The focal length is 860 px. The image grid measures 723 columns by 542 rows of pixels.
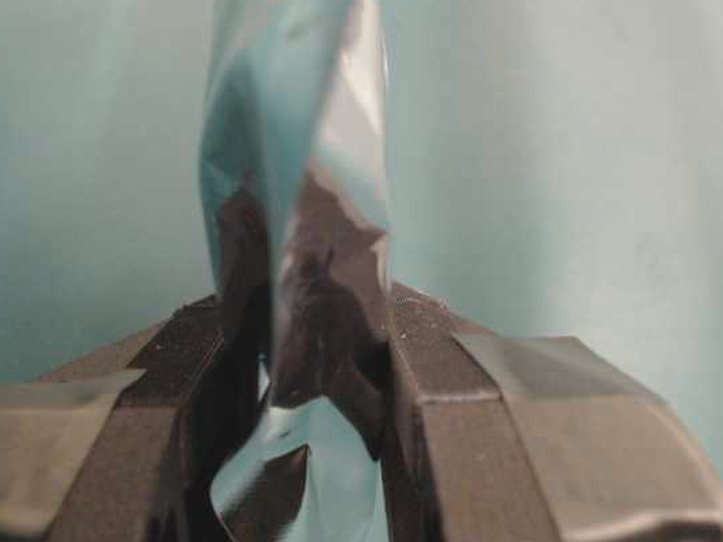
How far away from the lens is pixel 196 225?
17.8 cm

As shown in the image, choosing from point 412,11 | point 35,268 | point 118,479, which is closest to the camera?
point 118,479

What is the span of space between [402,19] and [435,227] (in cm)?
7.0

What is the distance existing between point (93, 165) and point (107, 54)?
3.7 cm

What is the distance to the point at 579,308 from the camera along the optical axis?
0.574 feet

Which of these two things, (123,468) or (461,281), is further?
(461,281)

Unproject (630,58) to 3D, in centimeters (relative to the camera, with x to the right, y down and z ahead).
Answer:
(7.0, -5.5, 22.3)

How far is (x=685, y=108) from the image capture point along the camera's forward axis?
21.3 centimetres

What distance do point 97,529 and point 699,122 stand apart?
18.5 cm

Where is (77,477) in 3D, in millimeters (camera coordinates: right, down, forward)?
(-25, 18, 75)

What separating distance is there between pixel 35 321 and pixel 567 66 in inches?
5.60

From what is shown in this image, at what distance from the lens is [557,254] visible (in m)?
0.18

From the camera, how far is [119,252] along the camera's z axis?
0.562 ft

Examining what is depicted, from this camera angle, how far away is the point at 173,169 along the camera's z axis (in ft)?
0.61

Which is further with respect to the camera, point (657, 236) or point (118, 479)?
point (657, 236)

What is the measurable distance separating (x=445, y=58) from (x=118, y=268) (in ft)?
0.33

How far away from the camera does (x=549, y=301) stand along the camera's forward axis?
0.17 metres

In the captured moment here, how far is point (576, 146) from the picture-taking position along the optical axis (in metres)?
0.20

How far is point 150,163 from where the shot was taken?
0.19 metres

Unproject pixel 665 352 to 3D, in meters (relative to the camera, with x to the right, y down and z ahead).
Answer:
(0.060, 0.016, 0.170)

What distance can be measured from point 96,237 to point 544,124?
107 mm

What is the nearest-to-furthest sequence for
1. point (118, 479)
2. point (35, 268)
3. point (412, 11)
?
point (118, 479), point (35, 268), point (412, 11)

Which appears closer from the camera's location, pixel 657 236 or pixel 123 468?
pixel 123 468
